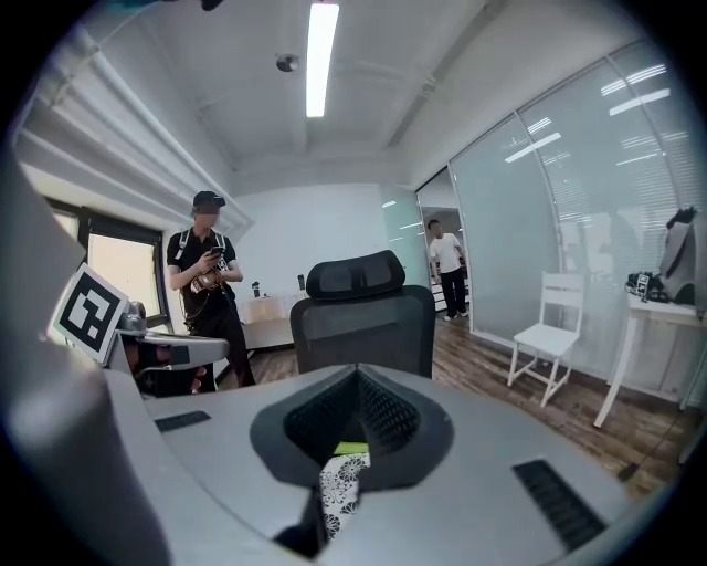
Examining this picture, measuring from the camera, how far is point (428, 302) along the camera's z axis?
512mm

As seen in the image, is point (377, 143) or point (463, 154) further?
point (377, 143)

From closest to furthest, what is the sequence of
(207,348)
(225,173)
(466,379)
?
(207,348) → (466,379) → (225,173)

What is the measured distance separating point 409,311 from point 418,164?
2.615 metres

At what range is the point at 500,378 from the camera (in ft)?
3.235

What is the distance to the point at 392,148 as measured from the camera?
2403 mm

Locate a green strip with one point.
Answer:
(350,449)

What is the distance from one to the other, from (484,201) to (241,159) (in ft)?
11.004

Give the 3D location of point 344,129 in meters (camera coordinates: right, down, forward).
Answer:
(-0.206, -2.370, 2.006)

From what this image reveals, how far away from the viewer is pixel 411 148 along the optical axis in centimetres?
214.3

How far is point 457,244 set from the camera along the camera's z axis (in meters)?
2.124

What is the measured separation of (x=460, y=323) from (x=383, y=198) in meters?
2.192

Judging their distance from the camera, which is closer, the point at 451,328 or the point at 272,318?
the point at 272,318

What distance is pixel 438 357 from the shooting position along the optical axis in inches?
61.20

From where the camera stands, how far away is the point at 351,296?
56.8 centimetres

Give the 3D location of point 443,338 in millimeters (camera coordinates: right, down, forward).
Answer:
(1080, 677, 1917)

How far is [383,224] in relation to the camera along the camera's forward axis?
2.359 m

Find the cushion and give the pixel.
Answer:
[337, 492]

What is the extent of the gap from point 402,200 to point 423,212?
0.390 m
